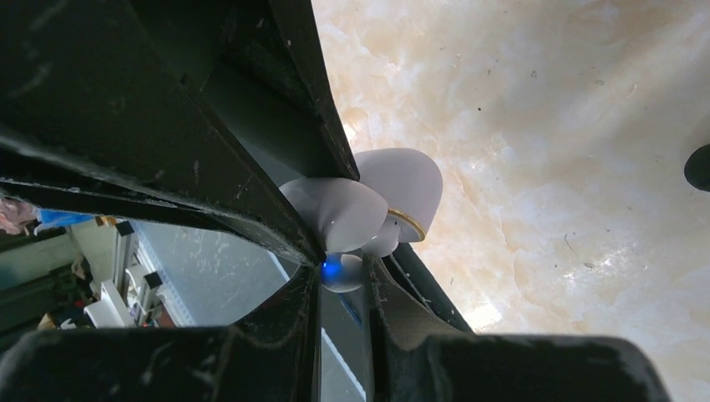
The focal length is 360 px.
Prompt: Camera distance of the surface at x=144, y=305?
Response: 732 mm

Prompt: How far is the surface at x=408, y=50 from where the picture was taken?
Response: 219 mm

Prompt: What's the z-distance of the surface at x=526, y=116 from the camera?
Response: 187 mm

Prompt: How far into the scene is the surface at x=377, y=280, counting from the camera?
Response: 103 mm

Prompt: How much distance separates the camera from the surface at x=298, y=113?
Response: 90 mm

Prompt: Checking: how far is the surface at x=508, y=80 from the surface at x=408, y=50?
Response: 64 mm

